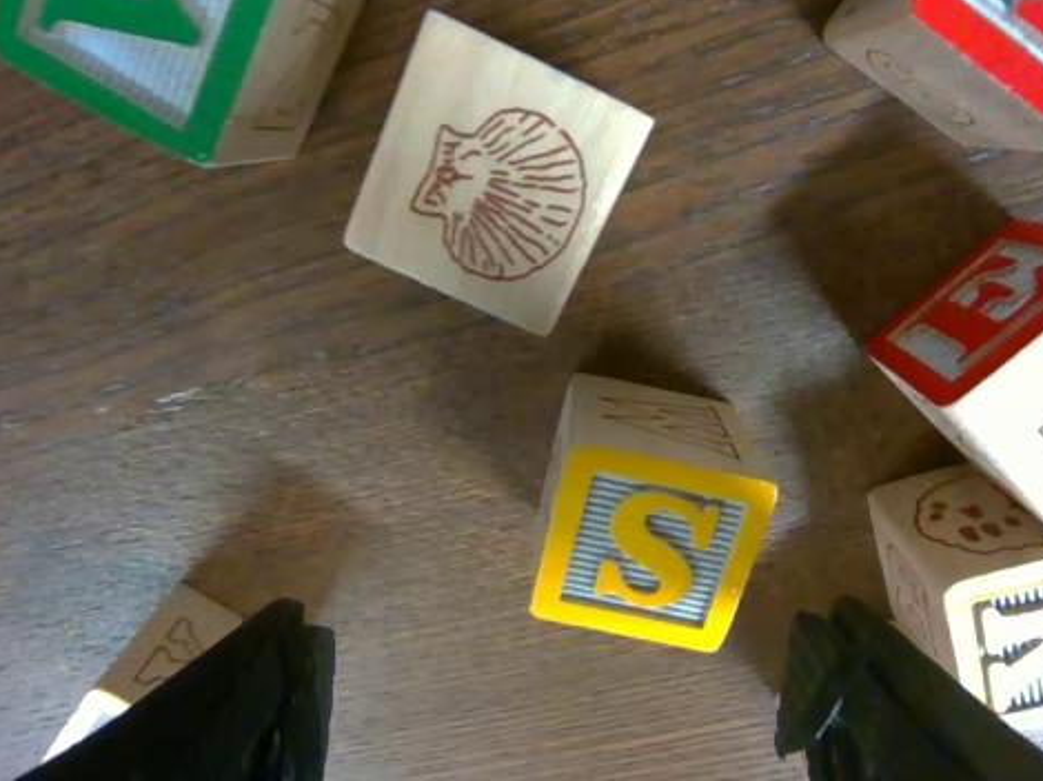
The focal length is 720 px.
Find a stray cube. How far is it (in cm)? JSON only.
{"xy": [509, 145], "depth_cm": 8.7}
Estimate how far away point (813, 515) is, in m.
0.14
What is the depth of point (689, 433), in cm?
11.0
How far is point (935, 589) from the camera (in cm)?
10.7
